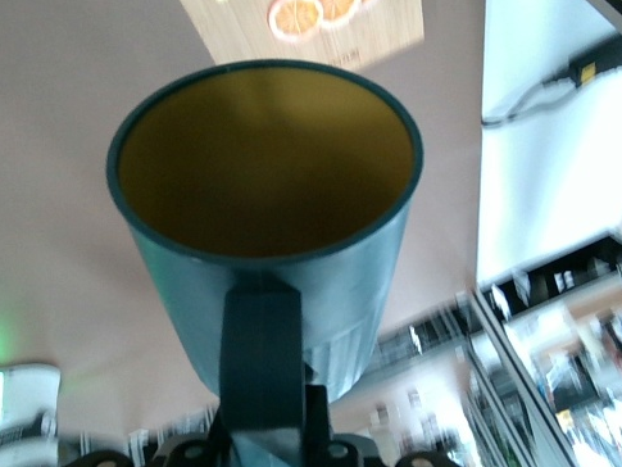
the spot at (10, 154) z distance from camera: 55.8 cm
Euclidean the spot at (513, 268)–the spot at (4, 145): 134.3 cm
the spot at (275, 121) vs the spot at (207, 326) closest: the spot at (207, 326)
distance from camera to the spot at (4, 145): 54.6 cm
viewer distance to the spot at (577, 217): 131.6 cm
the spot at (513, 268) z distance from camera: 148.0 cm
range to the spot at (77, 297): 82.6 cm
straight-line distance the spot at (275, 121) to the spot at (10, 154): 51.4 cm
